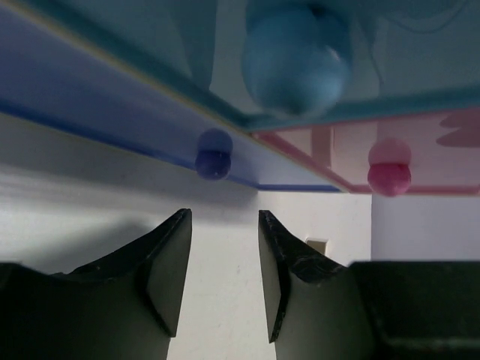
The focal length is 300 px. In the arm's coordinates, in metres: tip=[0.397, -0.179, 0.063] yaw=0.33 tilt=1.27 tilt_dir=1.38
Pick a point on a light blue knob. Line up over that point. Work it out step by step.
Light blue knob: pixel (295, 61)
Going straight down, the gripper lands at: (155, 214)
Offset right in the image ≈ -0.077 m, after correcting for the viewing angle (in raw pixels, the point is right of the landing spot)
Offset up in the image ≈ 0.028 m
Image right, in the arm's axes = (cos(yaw), sin(yaw)) = (cos(0.33), sin(0.33)) = (0.946, 0.324)
Image up, in the arm's axes = (-sin(yaw), cos(yaw)) = (-0.324, 0.946)
Move = offset right × image right + offset up × image up = -0.077 × (0.946, 0.324) + 0.028 × (-0.324, 0.946) = (-0.082, 0.002) m
Target = tip + move = (0.397, -0.179) + (-0.082, 0.002) = (0.315, -0.177) m
Length of the move = √((-0.082)² + 0.002²) = 0.082 m
Already lined up (within 0.02 m)? 0.082 ≥ 0.02, so no
